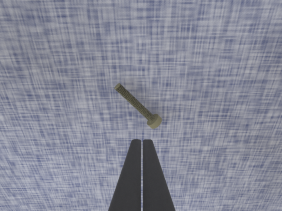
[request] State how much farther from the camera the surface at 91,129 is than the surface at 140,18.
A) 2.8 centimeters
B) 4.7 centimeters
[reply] B
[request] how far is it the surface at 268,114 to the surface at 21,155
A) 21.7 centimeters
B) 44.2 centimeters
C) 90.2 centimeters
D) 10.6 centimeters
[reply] A
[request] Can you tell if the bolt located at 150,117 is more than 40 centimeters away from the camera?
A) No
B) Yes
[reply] A
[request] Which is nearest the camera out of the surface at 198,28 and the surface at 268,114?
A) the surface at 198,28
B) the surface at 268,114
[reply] A
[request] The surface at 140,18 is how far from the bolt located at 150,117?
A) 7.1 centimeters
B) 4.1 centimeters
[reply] A
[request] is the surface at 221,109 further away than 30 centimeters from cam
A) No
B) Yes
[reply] A
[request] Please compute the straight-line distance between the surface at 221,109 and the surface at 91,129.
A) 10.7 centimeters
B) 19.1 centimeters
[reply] A
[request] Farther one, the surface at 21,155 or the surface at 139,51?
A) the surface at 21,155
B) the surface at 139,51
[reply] A
